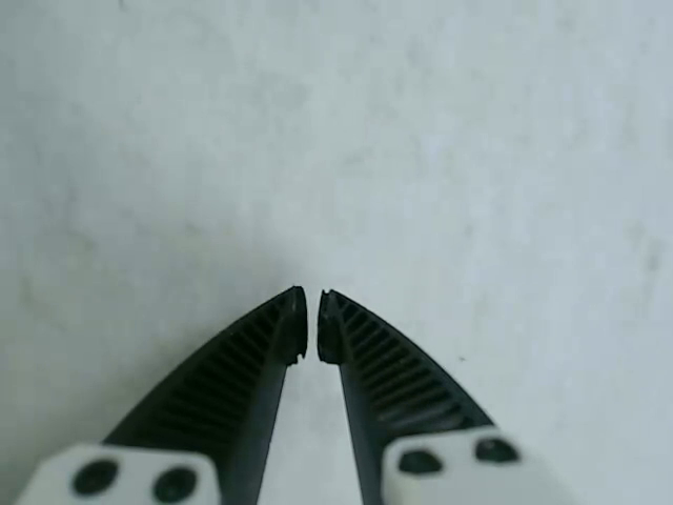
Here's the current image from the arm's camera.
Is it the table at x=443, y=126 or pixel x=124, y=128 that's farther from the camera?
table at x=443, y=126
how far is pixel x=191, y=179 from the table at x=443, y=126 in real life
Use cm. Round it. Digits only.
9
Is pixel x=541, y=438 located more distant from the camera compared to pixel x=191, y=179? (Y/N)
Y
Calculate the distance from pixel x=394, y=262 to pixel x=124, y=128. Use cm. Round it. Digits only.
10
In this picture, how far from the camera is pixel x=81, y=114 in cm? Round it. Digits only.
15
How long would a straight line from pixel x=432, y=173 to pixel x=645, y=163 be in cm? Round it. Digits only.
9
